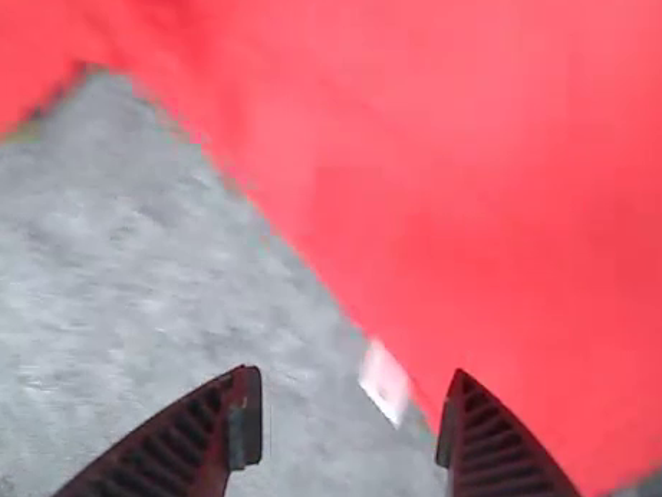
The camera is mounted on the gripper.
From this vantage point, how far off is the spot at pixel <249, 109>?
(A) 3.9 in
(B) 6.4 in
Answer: B
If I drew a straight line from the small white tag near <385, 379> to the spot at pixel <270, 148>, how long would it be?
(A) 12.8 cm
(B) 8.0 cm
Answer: B
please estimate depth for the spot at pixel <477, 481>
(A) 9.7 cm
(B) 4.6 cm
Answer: A
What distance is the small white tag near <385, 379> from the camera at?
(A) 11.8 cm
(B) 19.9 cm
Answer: B
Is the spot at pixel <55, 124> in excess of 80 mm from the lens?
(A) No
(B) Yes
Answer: B
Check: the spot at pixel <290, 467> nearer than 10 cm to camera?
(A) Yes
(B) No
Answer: B
